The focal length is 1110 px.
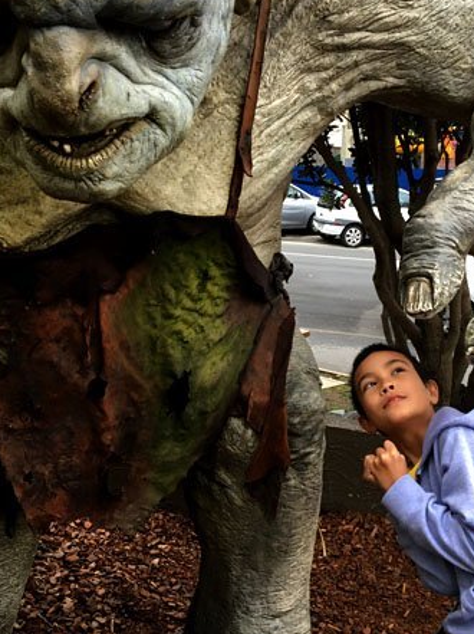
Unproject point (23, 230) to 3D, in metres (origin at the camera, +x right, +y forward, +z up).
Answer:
(-0.31, 1.62, 0.13)

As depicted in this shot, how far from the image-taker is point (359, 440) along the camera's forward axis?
3306 mm

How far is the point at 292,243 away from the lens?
638 inches

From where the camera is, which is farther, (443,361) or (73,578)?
(443,361)

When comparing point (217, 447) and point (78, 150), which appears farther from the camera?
point (217, 447)

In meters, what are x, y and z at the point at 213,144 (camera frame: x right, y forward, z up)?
(-0.04, 1.66, 0.26)

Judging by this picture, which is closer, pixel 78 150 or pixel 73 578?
pixel 78 150

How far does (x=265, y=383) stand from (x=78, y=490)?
0.37 meters

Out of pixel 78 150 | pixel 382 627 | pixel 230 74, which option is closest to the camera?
pixel 78 150

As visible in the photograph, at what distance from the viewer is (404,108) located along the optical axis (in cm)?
188

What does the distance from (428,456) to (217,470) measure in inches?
20.0

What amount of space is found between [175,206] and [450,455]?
0.55 meters

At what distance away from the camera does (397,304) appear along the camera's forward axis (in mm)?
3595

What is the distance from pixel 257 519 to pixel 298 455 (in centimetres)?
15

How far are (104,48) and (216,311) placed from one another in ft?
2.25

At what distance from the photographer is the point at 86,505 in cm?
193

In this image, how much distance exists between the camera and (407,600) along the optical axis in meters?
2.84

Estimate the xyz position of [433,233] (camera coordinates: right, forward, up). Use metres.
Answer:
(0.24, 1.39, 0.10)

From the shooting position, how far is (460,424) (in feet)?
5.46

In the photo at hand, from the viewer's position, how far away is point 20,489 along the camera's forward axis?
1.89 m

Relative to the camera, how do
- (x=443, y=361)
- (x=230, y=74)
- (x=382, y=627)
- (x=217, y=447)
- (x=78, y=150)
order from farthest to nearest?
(x=443, y=361) > (x=382, y=627) > (x=217, y=447) > (x=230, y=74) > (x=78, y=150)

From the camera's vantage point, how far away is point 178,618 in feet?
8.94

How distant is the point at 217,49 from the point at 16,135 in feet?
0.89
